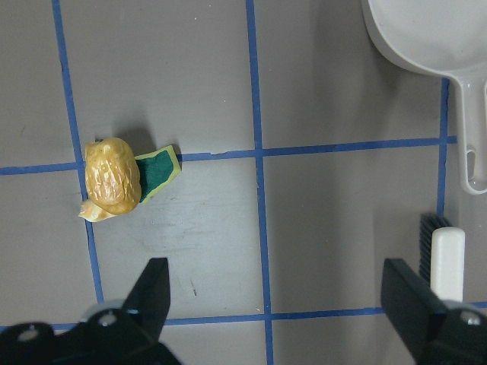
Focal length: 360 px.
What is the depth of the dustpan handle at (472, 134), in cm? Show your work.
Actual span ≈ 12.4 cm
Opposite edges: (469, 79), (477, 194)
Span in pixels = √((477 − 469)² + (194 − 79)²) = 115 px
Distance from the camera = focal length × actual span / span in pixels = 360 × 12.4 / 115 = 38.8 cm
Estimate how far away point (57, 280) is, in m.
0.51
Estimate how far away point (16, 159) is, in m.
0.47
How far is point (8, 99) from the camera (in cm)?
45.9
